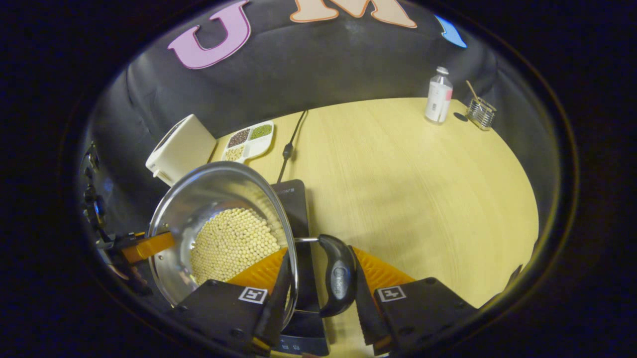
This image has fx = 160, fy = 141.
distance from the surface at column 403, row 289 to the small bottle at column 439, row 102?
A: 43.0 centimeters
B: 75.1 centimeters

A

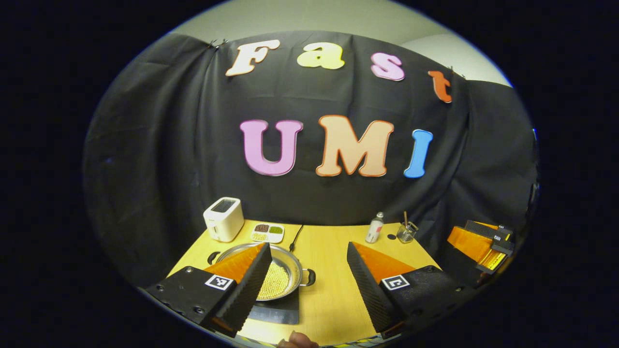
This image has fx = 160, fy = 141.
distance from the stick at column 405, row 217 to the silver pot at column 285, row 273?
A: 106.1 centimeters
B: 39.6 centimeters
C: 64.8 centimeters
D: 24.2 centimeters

C

